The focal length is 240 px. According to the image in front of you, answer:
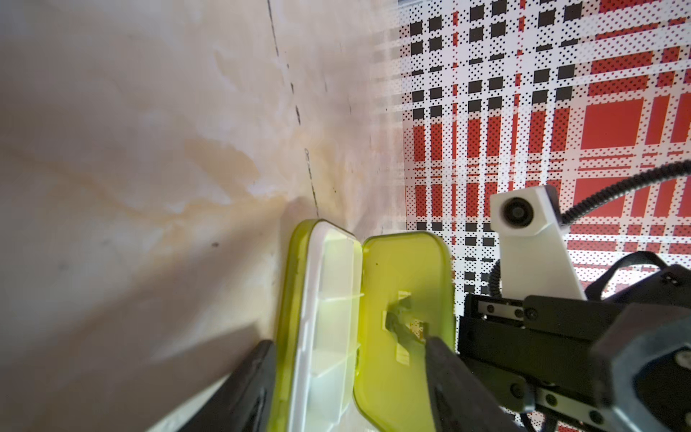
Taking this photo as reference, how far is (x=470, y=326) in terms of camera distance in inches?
7.67

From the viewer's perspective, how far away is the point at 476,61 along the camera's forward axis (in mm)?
438

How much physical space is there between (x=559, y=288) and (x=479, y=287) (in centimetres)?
42.8

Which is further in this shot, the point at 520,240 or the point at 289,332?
the point at 520,240

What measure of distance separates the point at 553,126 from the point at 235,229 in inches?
21.46

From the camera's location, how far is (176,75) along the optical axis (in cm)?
6.4

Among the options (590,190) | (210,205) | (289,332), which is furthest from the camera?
(590,190)

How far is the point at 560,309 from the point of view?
15.1 cm

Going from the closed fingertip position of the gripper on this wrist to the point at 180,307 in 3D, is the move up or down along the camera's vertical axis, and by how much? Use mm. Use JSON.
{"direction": "up", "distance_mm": 27}

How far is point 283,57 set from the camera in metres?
0.106

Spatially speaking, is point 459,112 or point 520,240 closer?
point 520,240

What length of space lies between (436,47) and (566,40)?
199 millimetres

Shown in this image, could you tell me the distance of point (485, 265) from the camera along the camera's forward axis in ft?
1.741

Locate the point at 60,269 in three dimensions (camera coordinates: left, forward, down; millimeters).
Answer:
(52, 44, 10)

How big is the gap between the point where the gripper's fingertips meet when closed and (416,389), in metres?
0.067

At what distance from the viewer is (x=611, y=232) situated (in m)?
0.436

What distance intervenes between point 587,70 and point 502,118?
0.128 m

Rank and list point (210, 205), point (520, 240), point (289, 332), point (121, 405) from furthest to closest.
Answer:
point (520, 240) → point (289, 332) → point (210, 205) → point (121, 405)

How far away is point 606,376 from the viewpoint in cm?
8.0

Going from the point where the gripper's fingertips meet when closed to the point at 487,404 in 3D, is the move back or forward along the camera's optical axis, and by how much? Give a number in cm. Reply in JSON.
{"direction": "back", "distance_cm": 3.2}

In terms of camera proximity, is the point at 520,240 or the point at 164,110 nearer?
the point at 164,110

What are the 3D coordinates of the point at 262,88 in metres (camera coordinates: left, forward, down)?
(0.033, 0.094, -0.046)

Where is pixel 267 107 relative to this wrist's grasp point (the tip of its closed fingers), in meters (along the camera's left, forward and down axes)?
(0.032, 0.002, -0.090)

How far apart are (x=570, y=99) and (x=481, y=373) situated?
46.1 centimetres

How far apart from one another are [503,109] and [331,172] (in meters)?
0.440

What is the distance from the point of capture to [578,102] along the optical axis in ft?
1.323

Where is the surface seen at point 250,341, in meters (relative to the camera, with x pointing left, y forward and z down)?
(0.035, 0.088, 0.044)
